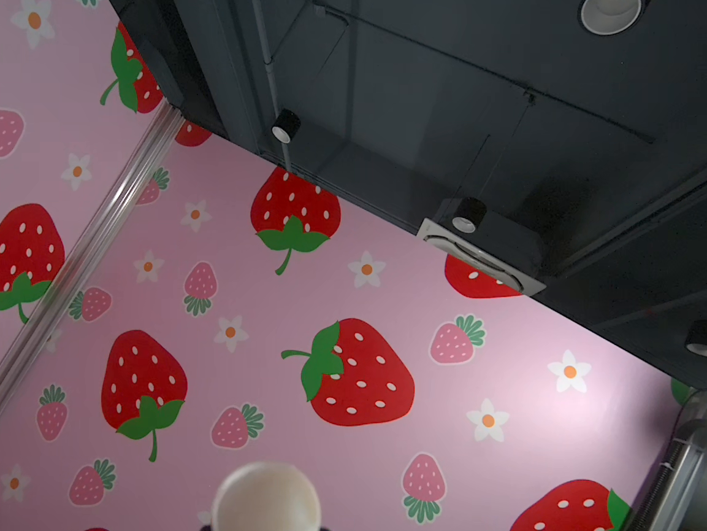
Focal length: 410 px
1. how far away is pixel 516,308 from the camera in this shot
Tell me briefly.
Looks like 0.713 m.
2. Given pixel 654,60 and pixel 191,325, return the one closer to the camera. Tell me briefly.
Pixel 191,325 is nearer.
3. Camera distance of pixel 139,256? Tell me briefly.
Around 0.728 m.
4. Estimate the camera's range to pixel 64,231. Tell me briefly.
Estimated at 0.684 m.
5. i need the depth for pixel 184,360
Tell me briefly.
Roughly 0.673 m.
